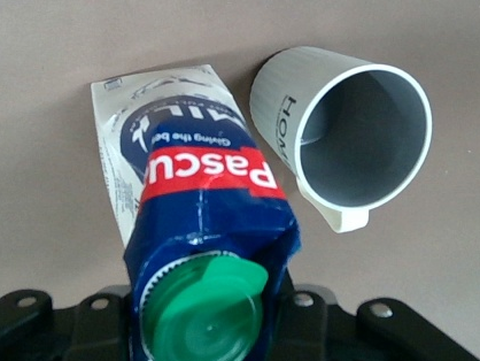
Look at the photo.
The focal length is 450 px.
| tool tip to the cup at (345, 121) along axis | 15.9 cm |
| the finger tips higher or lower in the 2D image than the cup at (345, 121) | lower |
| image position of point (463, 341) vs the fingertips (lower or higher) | lower |
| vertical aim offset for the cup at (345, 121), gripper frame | 4.4 cm up |
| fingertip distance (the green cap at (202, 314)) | 5.8 cm |
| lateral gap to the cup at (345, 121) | 7.2 cm to the right |
